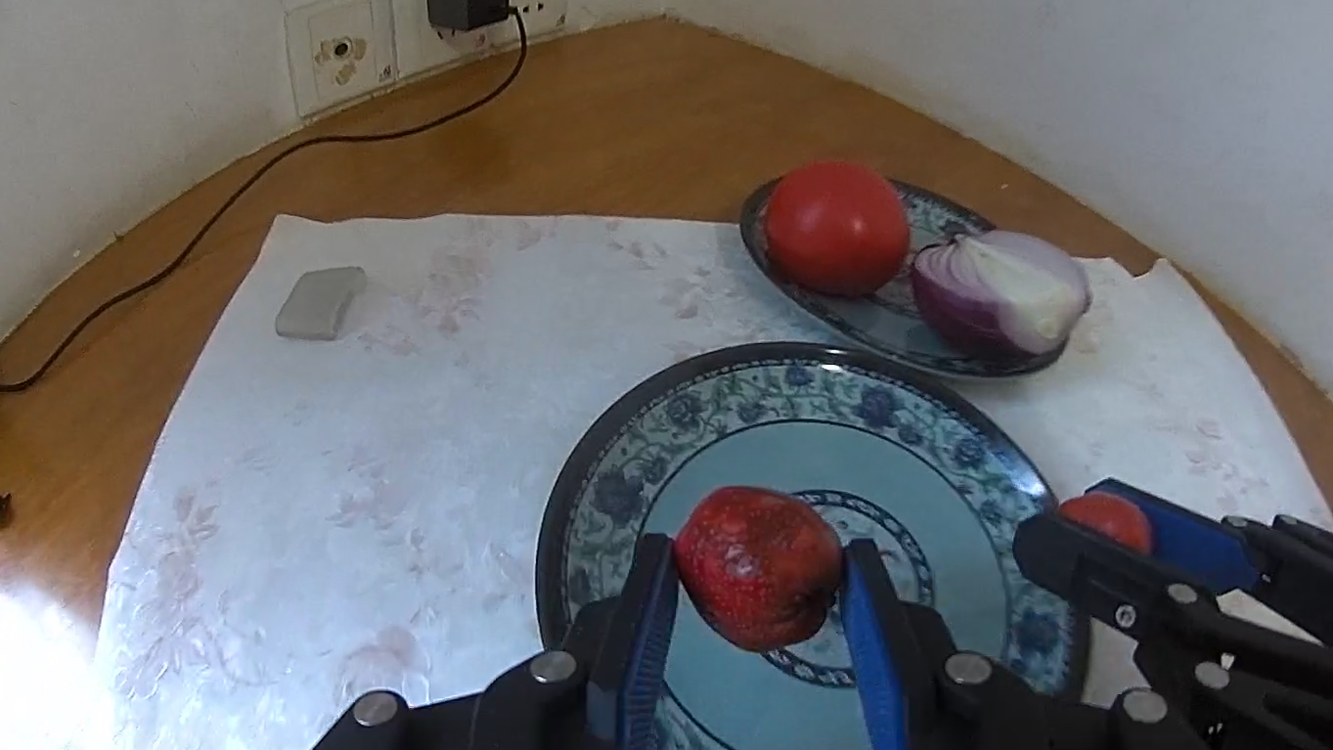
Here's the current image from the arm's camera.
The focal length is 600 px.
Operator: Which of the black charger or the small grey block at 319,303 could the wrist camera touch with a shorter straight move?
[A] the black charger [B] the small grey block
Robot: B
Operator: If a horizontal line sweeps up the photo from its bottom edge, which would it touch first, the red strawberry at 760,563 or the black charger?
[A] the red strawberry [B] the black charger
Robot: A
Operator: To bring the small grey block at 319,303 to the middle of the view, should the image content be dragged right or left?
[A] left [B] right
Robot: B
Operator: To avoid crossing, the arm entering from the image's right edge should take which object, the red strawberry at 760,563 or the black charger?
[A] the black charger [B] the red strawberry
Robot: B
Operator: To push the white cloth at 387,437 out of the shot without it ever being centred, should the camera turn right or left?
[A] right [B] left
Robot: A
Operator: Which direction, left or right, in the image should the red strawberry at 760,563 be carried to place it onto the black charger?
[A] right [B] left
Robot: B
